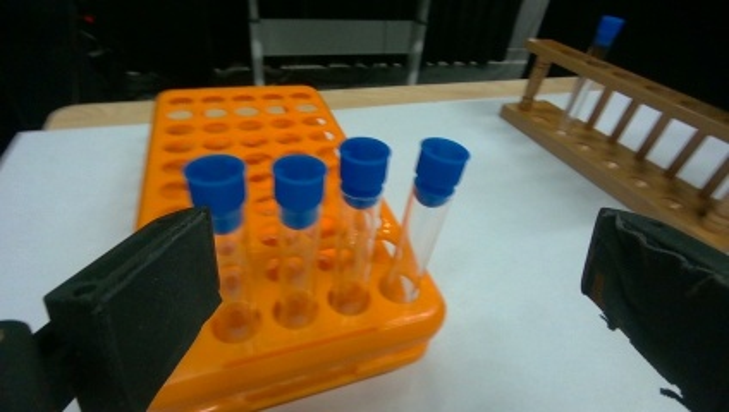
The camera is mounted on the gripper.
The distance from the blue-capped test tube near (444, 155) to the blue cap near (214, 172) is 71 millimeters.
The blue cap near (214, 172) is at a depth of 104 millimeters.
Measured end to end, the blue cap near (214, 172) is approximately 21 millimeters.
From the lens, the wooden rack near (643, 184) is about 320 millimeters away.
